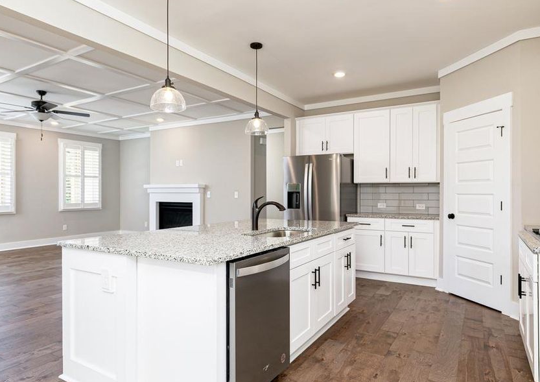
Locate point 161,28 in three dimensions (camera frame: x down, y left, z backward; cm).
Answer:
(-145, 97, -312)

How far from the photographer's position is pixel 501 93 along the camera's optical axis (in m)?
3.44

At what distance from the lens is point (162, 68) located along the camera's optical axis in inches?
126

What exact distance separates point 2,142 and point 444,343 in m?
8.04

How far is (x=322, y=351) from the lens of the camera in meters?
2.62

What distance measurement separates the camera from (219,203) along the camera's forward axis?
664 centimetres

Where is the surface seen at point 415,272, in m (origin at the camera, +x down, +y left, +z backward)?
(1.04, -1.86, -4.49)

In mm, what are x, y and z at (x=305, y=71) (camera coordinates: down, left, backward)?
(-1462, -428, -4287)

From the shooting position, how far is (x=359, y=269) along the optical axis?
4.86 metres

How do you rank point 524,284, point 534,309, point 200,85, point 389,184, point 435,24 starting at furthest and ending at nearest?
point 389,184 → point 200,85 → point 435,24 → point 524,284 → point 534,309

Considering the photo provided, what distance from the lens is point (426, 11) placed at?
2878 mm

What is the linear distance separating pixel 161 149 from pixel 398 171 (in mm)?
4955

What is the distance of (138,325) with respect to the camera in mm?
1994

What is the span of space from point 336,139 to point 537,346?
3590mm

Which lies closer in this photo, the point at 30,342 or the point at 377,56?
the point at 30,342

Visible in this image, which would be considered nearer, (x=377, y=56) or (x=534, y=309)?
(x=534, y=309)

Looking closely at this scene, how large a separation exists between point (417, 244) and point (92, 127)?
683 cm

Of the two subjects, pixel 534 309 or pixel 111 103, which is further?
pixel 111 103

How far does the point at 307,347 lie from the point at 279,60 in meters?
2.96

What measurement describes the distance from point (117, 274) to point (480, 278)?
3541 millimetres

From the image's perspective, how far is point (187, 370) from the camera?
1824 mm

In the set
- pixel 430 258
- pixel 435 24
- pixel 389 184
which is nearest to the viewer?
pixel 435 24

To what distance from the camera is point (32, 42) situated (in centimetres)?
322
